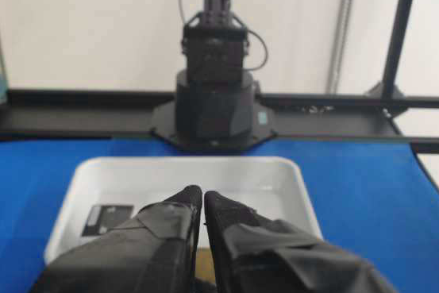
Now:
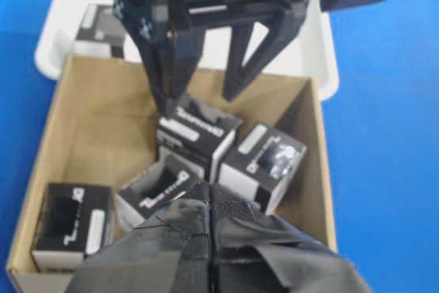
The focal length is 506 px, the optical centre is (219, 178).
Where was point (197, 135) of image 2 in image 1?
out of view
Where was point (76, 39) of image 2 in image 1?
[82, 235]
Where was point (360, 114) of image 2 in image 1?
hidden
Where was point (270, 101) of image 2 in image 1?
hidden
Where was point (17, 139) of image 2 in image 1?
out of view
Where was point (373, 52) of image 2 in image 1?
[357, 222]
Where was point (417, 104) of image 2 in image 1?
[407, 264]
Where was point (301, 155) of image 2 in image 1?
out of view
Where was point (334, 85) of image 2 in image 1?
hidden
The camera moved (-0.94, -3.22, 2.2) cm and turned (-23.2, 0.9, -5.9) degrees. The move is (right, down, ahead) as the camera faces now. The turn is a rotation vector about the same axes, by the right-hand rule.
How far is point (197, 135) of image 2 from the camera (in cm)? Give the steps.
In image 1: out of view, so can't triangulate
Depth ≈ 38.8 cm
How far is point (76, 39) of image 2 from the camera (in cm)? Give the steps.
In image 1: (82, 235)
Lens distortion: small
Without the rotation = (82, 235) rotated by (23.2, -0.9, 5.9) degrees = (73, 10)
Shift in y = 10 - 39 = -29 px
Pixels from centre = 10 - 178 = -168 px
Depth = (focal length × move down - pixels from centre × move ahead) / shift = (506 × (-3.22) - (-168) × 2.2) / (-29) = (-1629.32 - (-369.6)) / (-29) = -1259.72 / (-29) = 43.4 cm
